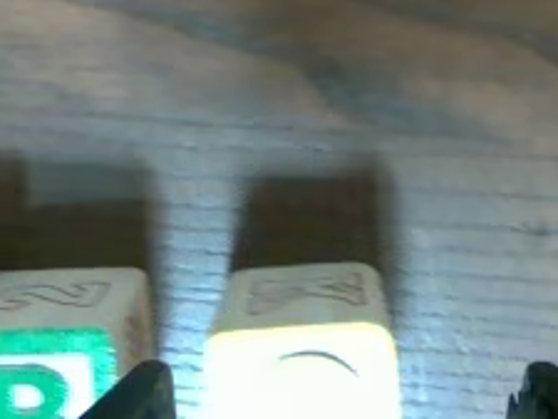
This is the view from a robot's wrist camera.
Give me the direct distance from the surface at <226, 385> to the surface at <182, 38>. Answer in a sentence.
The segment joining the surface at <226, 385> and the surface at <182, 38> has a length of 0.063 metres.
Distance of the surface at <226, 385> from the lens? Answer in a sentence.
Judging by eye, the surface at <226, 385> is 0.133 metres from the camera.
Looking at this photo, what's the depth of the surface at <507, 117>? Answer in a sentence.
The camera sees the surface at <507, 117> at a depth of 0.151 metres.
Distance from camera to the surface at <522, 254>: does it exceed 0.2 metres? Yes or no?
No.
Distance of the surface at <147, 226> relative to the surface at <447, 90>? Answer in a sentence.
The 3D distance between the surface at <447, 90> and the surface at <147, 226> comes to 0.063 metres.
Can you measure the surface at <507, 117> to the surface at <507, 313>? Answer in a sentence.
Going straight from the surface at <507, 117> to the surface at <507, 313> covers 0.040 metres.
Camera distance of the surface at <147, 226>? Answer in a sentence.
Judging by eye, the surface at <147, 226> is 0.159 metres from the camera.
